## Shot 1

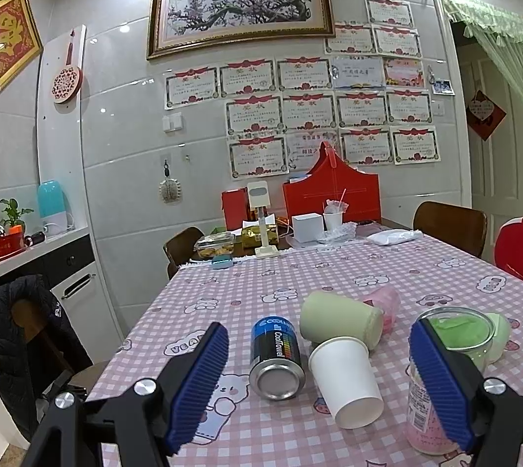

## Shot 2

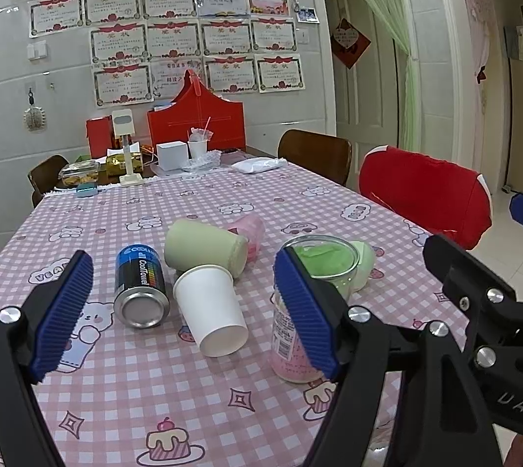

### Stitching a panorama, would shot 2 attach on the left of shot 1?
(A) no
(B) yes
A

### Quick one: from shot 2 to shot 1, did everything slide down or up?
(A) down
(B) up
A

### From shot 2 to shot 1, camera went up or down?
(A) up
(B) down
A

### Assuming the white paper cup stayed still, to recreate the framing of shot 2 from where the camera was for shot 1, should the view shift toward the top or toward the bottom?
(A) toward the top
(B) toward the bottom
B

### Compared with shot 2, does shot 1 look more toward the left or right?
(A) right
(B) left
B

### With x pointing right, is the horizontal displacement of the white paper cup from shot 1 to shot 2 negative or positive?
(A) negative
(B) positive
A

